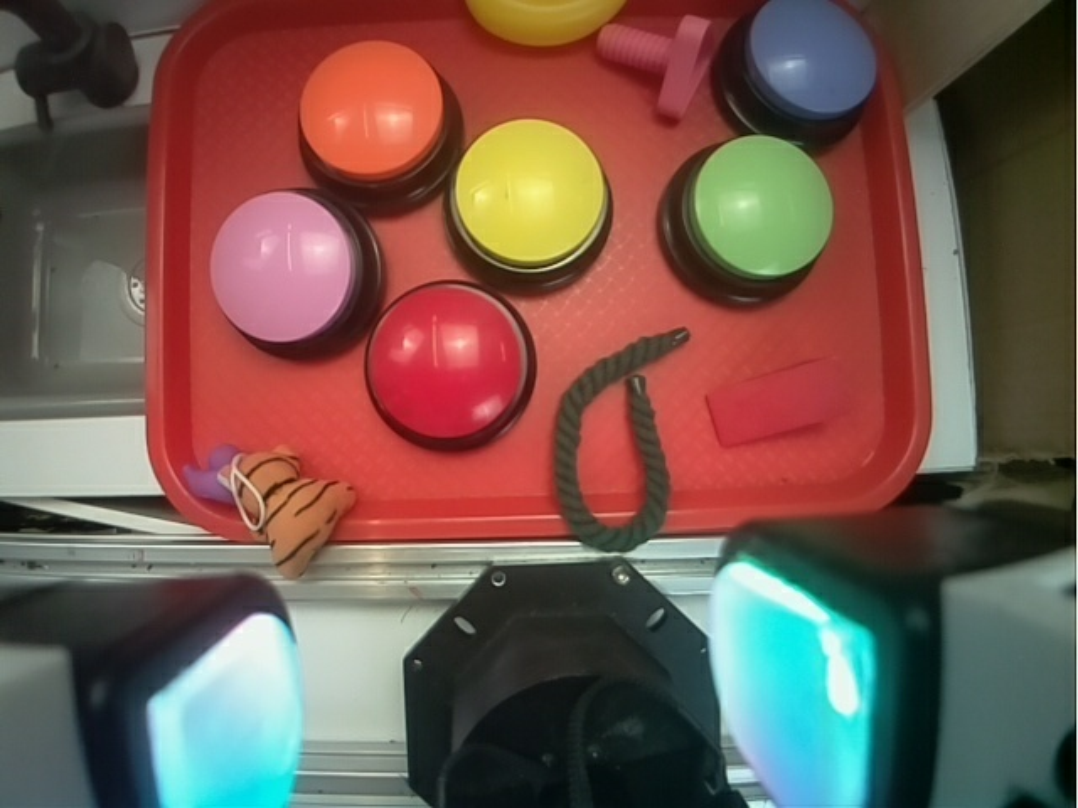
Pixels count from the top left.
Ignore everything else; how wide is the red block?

about 3.2 cm

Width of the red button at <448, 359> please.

about 8.1 cm

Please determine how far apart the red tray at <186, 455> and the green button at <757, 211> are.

about 31.7 cm

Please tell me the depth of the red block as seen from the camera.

about 28.5 cm

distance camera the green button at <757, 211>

about 26.2 cm

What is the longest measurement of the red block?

about 7.0 cm

